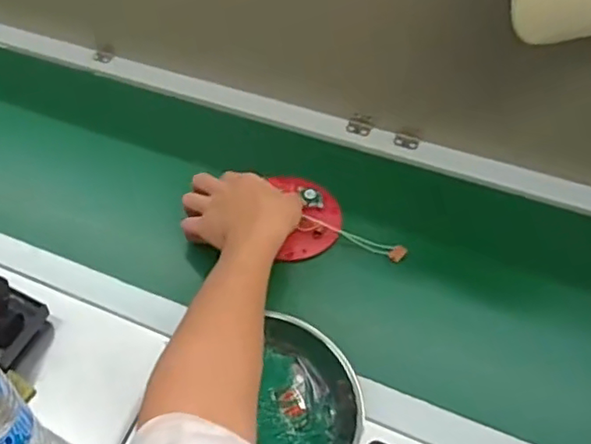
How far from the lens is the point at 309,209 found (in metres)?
0.711

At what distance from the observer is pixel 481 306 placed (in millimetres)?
896

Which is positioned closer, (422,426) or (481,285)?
(422,426)

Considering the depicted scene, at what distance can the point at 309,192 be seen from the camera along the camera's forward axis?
723 mm

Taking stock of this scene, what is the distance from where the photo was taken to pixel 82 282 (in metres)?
0.655

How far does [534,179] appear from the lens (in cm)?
80.4

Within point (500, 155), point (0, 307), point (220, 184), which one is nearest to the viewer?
point (0, 307)

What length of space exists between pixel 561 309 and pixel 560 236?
0.354ft

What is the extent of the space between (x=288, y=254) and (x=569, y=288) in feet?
1.275

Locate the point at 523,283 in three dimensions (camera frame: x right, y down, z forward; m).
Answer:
(0.297, 0.087, 0.857)

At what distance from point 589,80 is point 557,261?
8.72 inches

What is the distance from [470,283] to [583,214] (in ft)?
0.551

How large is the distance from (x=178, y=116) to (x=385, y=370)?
23.48 inches

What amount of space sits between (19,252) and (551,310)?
68.7cm

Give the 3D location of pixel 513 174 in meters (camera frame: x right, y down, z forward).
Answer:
(0.263, -0.055, 0.809)

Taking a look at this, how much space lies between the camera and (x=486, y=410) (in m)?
0.992

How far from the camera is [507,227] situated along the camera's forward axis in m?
0.807

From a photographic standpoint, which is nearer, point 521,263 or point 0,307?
point 0,307

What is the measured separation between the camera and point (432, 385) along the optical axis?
38.91 inches

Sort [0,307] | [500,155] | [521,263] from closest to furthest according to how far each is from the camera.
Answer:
[0,307] < [521,263] < [500,155]

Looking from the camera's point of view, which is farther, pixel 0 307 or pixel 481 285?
pixel 481 285

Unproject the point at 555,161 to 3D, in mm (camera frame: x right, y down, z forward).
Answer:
(351, -78, 912)

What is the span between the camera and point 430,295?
0.920 metres
